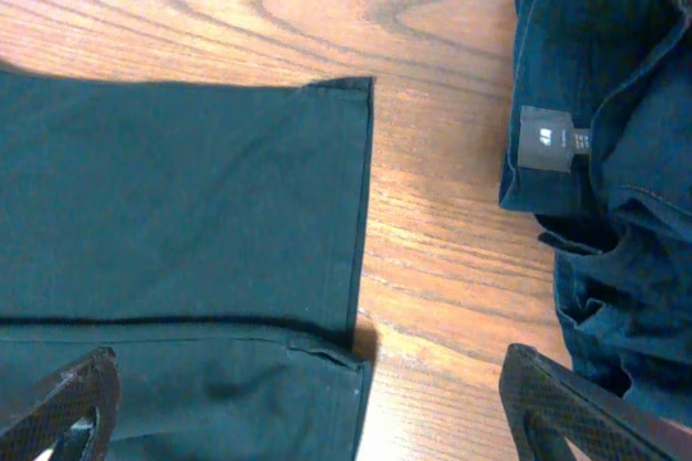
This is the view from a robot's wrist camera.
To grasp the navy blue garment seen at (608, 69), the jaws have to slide right.
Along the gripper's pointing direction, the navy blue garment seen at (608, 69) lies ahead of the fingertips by 19.3 cm.
